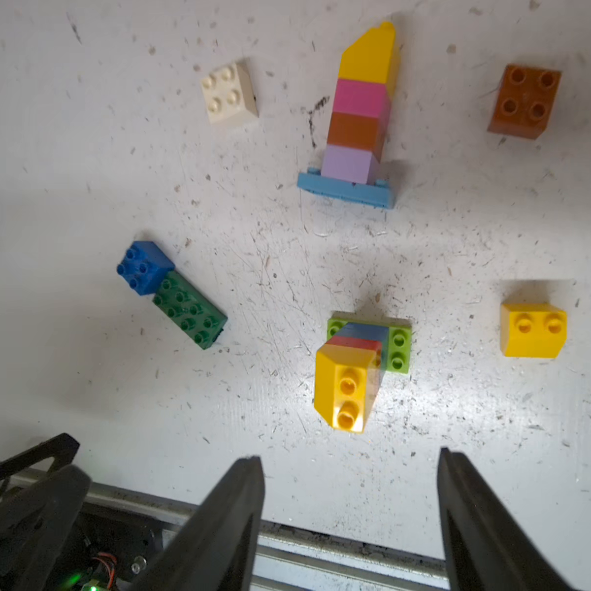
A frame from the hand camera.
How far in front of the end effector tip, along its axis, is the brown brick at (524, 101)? 6.3 inches
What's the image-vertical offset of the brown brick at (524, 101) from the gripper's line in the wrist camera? up: 3.7 inches
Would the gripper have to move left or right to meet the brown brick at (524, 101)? right
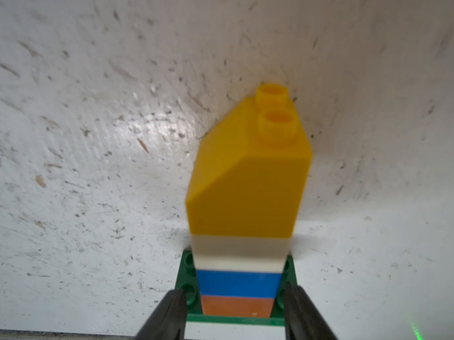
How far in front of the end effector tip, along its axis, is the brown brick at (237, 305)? 0.3 inches
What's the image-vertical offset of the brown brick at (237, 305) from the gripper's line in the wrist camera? down: 0.4 inches
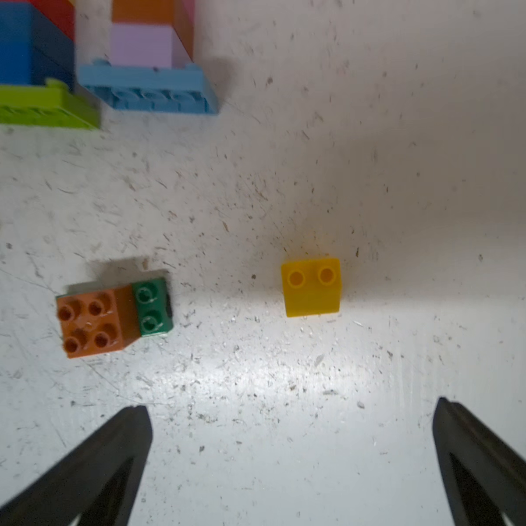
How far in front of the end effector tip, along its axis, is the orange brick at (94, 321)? 2.5 inches
